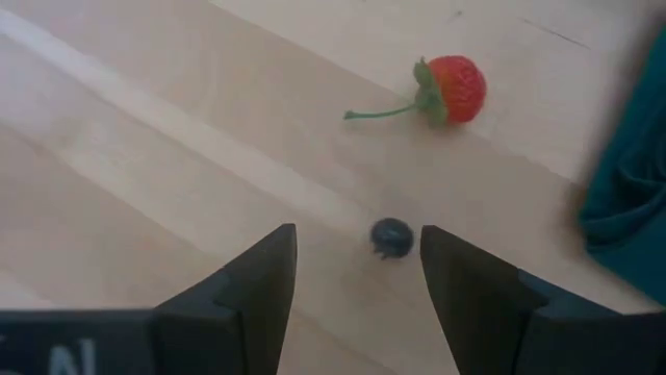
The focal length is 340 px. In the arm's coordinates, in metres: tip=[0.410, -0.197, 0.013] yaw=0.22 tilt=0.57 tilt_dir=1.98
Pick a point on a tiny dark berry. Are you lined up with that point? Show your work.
Tiny dark berry: at (392, 239)
Going straight down, the gripper lands at: (366, 246)
Gap right in the image ≈ 0.010 m
Gap up in the image ≈ 0.002 m
Image right, in the arm's axes = (cos(yaw), sin(yaw)) = (cos(0.22), sin(0.22)) = (0.976, 0.218)
Image up, in the arm's axes = (-sin(yaw), cos(yaw)) = (-0.218, 0.976)
Move = gap right * image right + gap up * image up = 0.010 * (0.976, 0.218) + 0.002 * (-0.218, 0.976) = (0.009, 0.004) m
Target = tip + move = (0.410, -0.197) + (0.009, 0.004) = (0.419, -0.193) m
Distance to move = sqrt(0.009^2 + 0.004^2) = 0.010 m
Lined up (within 0.02 m)? 0.010 < 0.02, so yes
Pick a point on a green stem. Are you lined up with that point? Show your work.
Green stem: at (386, 113)
Going straight down, the gripper lands at: (366, 246)
Gap right in the image ≈ 0.010 m
Gap up in the image ≈ 0.053 m
Image right, in the arm's axes = (cos(yaw), sin(yaw)) = (cos(0.22), sin(0.22)) = (0.976, 0.218)
Image up, in the arm's axes = (-sin(yaw), cos(yaw)) = (-0.218, 0.976)
Move = gap right * image right + gap up * image up = 0.010 * (0.976, 0.218) + 0.053 * (-0.218, 0.976) = (-0.002, 0.054) m
Target = tip + move = (0.410, -0.197) + (-0.002, 0.054) = (0.408, -0.143) m
Distance to move = sqrt((-0.002)^2 + 0.054^2) = 0.054 m
Lined up (within 0.02 m)? 0.054 >= 0.02, so no
